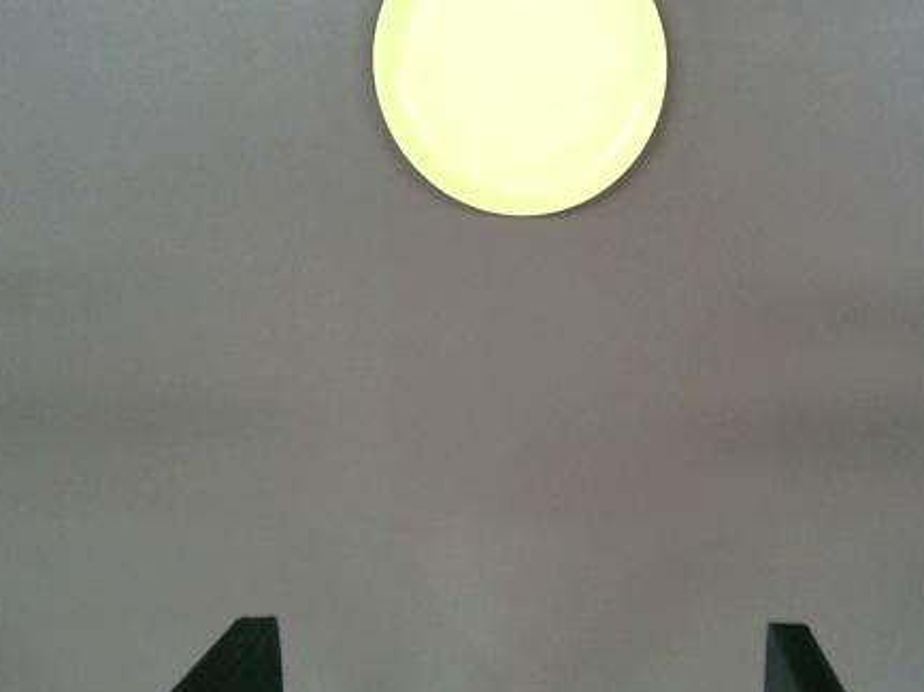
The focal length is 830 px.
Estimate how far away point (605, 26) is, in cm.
52.7
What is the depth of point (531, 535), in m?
0.629
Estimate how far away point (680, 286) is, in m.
0.578
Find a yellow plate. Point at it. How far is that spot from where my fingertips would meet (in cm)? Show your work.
Where the fingertips would meet: pixel (532, 644), depth ≈ 16.4 cm
Yellow plate: pixel (518, 41), depth ≈ 53.0 cm
Forward = object depth − fingertip depth = 53.0 − 16.4 = 36.6 cm
Right of the fingertips ≈ -3.3 cm
Down from the fingertips ≈ -25.5 cm
Straight-line distance = √(forward² + right² + down²) = √(36.6² + (-3.3)² + (-25.5)²) = 44.7 cm
